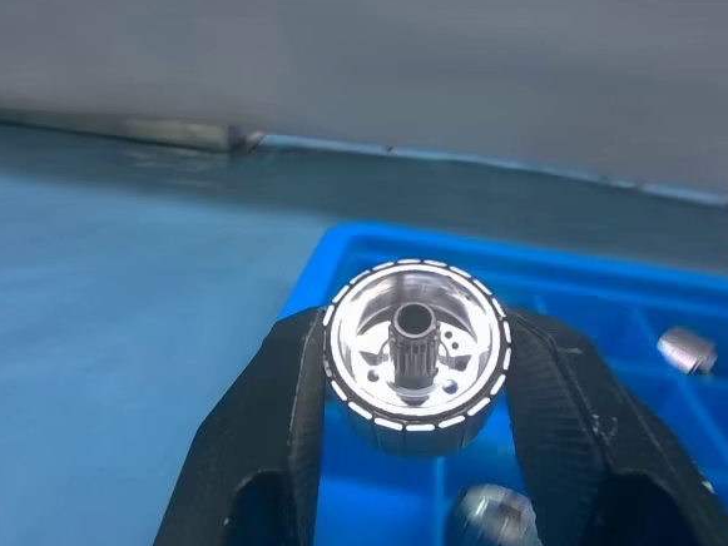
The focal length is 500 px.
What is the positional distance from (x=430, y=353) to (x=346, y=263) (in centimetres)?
17.0

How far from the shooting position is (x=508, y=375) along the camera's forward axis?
0.095 m

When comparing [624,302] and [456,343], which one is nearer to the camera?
[456,343]

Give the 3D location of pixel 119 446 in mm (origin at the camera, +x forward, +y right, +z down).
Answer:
(198, -100, 72)

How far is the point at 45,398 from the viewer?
217mm

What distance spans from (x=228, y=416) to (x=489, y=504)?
0.394ft

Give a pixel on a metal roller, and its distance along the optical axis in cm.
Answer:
(416,357), 8.6 cm

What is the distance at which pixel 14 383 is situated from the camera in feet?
0.733

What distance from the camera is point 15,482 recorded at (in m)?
0.178

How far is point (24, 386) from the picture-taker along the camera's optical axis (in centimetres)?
22.2

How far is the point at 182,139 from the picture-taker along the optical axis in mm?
599

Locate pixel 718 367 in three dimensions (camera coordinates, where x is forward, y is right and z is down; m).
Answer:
(0.244, 0.178, 0.048)

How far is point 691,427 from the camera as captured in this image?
0.629 feet

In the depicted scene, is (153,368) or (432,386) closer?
(432,386)

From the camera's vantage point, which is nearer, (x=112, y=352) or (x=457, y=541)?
(x=457, y=541)

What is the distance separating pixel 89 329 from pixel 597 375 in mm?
267

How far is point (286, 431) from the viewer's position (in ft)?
0.211

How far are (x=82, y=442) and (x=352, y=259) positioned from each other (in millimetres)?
149
